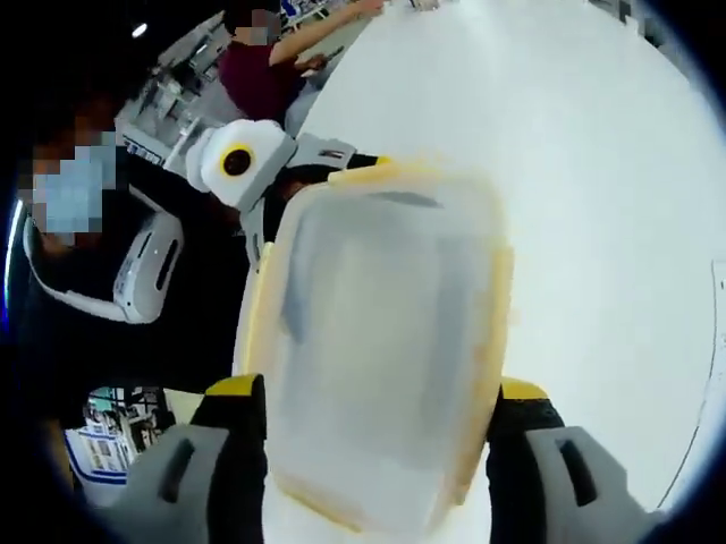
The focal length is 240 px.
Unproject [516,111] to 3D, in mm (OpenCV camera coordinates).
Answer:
(153, -179, 181)

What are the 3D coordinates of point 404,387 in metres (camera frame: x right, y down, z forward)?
(0.021, 0.084, 0.166)

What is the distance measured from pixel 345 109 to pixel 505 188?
265mm

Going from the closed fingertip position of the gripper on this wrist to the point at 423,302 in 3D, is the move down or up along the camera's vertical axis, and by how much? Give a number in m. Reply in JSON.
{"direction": "up", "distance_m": 0.036}

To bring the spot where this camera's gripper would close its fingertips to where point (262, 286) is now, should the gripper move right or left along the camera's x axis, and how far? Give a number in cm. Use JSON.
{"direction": "left", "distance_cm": 8.7}

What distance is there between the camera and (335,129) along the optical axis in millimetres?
285

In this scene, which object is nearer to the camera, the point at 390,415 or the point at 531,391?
the point at 531,391

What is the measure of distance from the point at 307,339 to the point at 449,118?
27.4cm

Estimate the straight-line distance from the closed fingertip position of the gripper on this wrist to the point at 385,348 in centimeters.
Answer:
5.3

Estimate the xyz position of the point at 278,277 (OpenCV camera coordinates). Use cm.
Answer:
(-6.7, 0.1, 15.4)

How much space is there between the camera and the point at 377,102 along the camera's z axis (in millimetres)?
269

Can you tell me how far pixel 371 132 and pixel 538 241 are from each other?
222 millimetres

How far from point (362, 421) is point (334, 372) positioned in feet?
0.161

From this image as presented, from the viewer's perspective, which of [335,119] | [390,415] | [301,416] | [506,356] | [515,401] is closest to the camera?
[515,401]

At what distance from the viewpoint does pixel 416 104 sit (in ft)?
0.781

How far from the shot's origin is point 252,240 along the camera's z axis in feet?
0.658

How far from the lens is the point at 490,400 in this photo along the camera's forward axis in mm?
85

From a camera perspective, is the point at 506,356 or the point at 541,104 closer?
the point at 506,356

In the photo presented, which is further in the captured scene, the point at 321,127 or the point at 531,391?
the point at 321,127

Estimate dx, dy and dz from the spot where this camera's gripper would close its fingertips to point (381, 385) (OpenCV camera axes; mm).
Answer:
(-7, 31, 45)

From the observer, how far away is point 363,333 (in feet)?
0.627

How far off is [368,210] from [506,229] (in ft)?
0.410

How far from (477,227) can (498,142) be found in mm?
99

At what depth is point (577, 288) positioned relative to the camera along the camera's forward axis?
129mm

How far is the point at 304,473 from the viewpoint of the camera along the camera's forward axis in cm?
17.6

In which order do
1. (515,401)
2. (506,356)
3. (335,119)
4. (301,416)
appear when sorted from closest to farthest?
1. (515,401)
2. (506,356)
3. (301,416)
4. (335,119)

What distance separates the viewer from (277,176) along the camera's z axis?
191 millimetres
